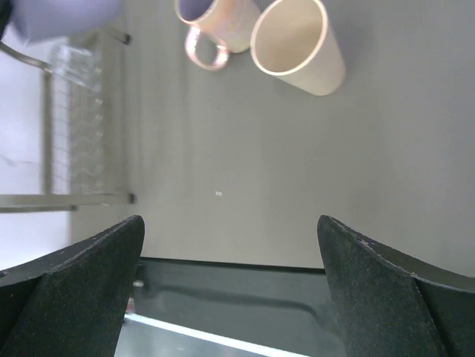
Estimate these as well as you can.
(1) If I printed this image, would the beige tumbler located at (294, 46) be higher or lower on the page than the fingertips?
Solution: Higher.
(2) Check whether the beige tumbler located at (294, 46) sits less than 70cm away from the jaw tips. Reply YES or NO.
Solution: YES.
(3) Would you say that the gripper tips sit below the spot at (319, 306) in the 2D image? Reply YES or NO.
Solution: NO.
